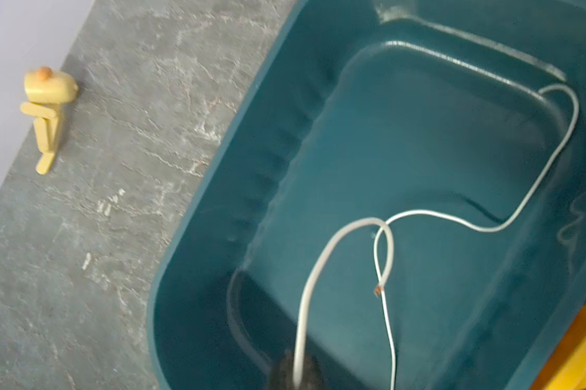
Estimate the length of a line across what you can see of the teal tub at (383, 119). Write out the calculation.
True size ≈ 16.4 cm
Edges: (224, 137), (571, 320)
Size in the image = sqrt((571 - 224)^2 + (320 - 137)^2) = 392 px
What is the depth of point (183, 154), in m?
0.291
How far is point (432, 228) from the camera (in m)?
0.201
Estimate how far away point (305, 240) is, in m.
0.231
